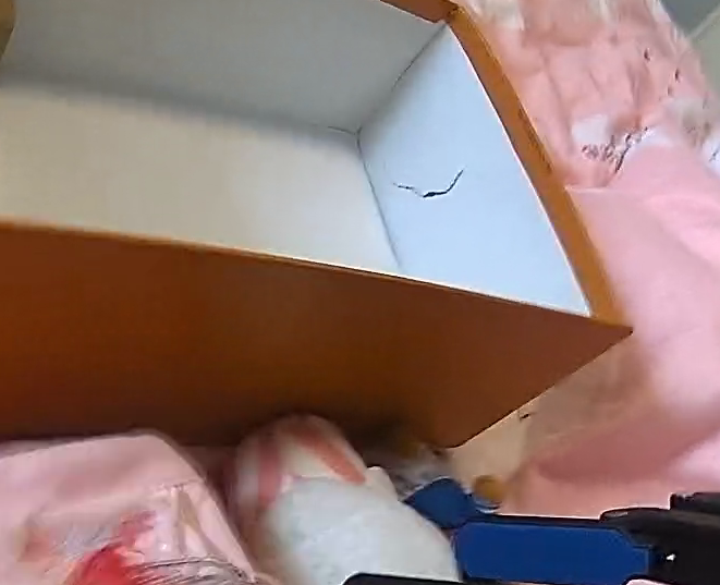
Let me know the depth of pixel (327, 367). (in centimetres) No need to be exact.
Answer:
29 centimetres
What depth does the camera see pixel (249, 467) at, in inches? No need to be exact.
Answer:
12 inches
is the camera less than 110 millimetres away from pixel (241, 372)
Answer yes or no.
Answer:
no
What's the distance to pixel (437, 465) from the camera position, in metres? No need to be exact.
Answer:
0.35 metres
